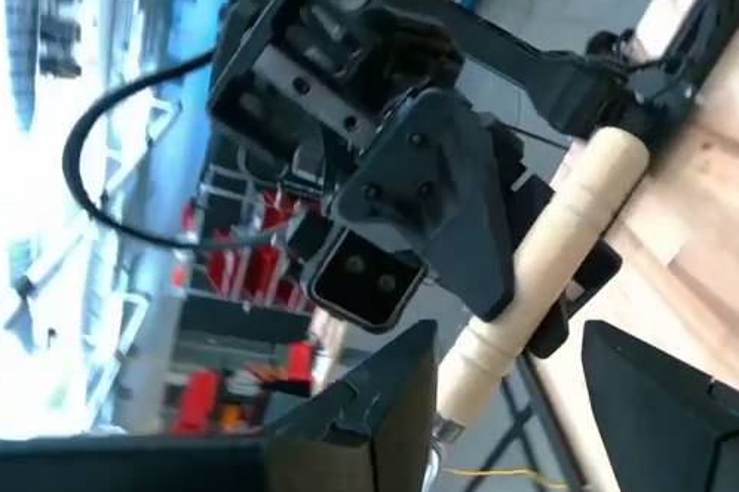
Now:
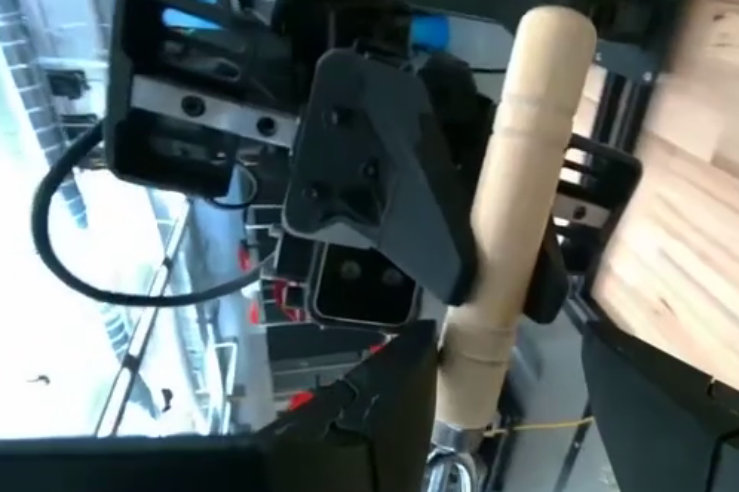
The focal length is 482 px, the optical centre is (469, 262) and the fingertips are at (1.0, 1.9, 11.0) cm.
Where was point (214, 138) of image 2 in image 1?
[297, 115]
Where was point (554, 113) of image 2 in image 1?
[602, 207]
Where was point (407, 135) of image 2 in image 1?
[476, 176]
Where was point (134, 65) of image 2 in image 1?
[271, 37]
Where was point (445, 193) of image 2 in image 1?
[500, 232]
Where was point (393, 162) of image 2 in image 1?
[456, 192]
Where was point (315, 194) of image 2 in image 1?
[371, 193]
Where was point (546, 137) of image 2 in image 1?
[592, 222]
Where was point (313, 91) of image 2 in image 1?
[405, 113]
